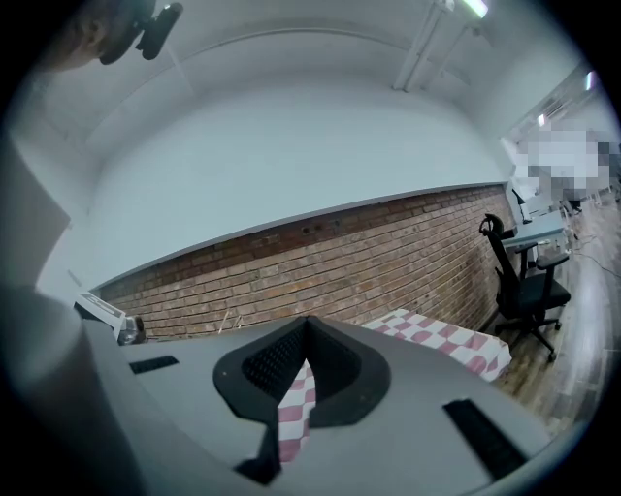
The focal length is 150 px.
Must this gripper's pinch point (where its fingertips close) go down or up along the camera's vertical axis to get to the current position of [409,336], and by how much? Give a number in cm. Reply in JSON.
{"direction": "down", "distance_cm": 32.0}

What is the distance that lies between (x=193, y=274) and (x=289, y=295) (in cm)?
61.6

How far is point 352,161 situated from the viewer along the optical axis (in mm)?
780

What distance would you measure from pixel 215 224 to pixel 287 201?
390 mm

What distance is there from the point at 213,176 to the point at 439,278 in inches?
62.65

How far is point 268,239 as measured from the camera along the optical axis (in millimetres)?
817

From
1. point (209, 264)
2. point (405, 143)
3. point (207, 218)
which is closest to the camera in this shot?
point (207, 218)

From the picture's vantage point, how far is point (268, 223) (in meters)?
0.70

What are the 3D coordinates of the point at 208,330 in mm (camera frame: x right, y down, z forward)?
(-620, 507, 700)

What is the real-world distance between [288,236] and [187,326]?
873mm

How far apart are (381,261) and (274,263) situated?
2.068 ft

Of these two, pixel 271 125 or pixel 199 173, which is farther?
pixel 271 125

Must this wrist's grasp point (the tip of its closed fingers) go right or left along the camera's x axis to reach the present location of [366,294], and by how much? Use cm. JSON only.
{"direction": "right", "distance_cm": 32.0}

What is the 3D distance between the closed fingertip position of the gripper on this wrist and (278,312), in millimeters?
733

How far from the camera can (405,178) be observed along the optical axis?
78.8cm

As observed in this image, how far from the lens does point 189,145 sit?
0.72 meters

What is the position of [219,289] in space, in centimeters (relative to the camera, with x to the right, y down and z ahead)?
(-53.1, 24.8, 75.1)

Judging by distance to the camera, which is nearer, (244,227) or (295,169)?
(244,227)

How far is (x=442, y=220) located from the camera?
910 millimetres

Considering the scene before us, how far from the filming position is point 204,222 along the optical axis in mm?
669

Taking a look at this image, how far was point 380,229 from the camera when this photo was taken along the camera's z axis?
0.86 metres

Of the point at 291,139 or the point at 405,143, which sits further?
the point at 405,143

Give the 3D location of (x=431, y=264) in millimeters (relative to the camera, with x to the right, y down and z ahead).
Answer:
(824, 127, 841)

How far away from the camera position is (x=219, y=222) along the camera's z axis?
0.68 meters

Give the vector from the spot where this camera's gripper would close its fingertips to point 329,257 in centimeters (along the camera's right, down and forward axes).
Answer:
(10.8, 0.7, 71.0)

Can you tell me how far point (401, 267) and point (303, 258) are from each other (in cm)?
61.0

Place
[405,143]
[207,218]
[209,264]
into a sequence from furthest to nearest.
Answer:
1. [405,143]
2. [209,264]
3. [207,218]
